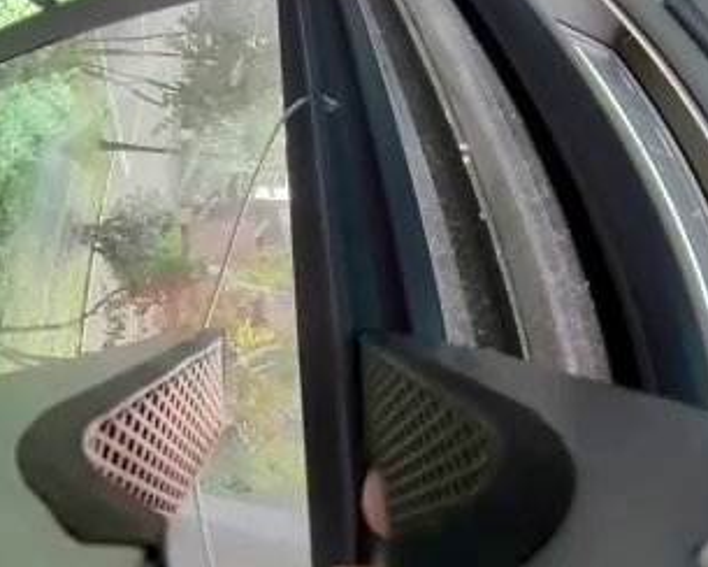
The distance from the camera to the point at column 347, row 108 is 12.8 centimeters.
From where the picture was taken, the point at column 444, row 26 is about 18.5 centimeters away.
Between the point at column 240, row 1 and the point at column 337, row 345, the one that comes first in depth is the point at column 337, row 345.
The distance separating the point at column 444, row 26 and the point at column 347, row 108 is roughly 12.4 centimeters.
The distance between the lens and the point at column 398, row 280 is 12.5 centimeters.
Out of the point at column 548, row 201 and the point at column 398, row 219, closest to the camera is the point at column 398, row 219.
